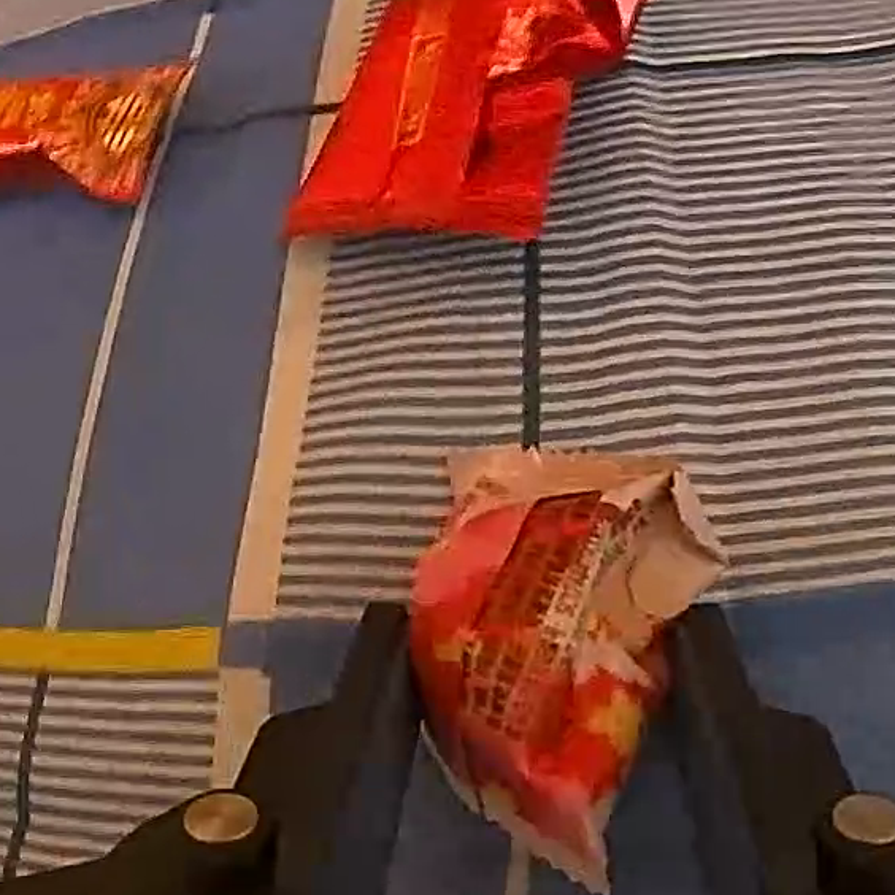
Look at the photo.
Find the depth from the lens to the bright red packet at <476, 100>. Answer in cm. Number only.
16.3

